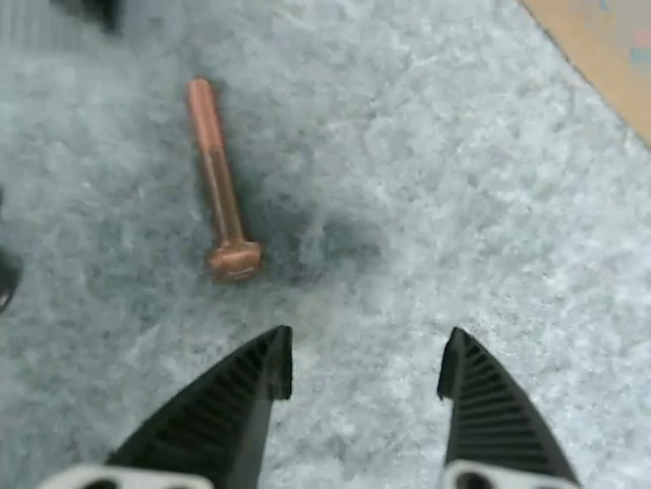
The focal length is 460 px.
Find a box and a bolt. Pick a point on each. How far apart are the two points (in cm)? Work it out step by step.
Box: at (609, 45), depth ≈ 18.0 cm
Bolt: at (219, 178), depth ≈ 15.5 cm
Difference across the image ≈ 15.7 cm
Depth difference = 18.0 - 15.5 = 2.5 cm
Distance = √(difference across the image² + depth difference²) = √(15.7² + 2.5²) = 15.9 cm
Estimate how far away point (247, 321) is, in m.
0.153
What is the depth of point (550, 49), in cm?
17.7
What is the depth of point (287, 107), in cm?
16.2
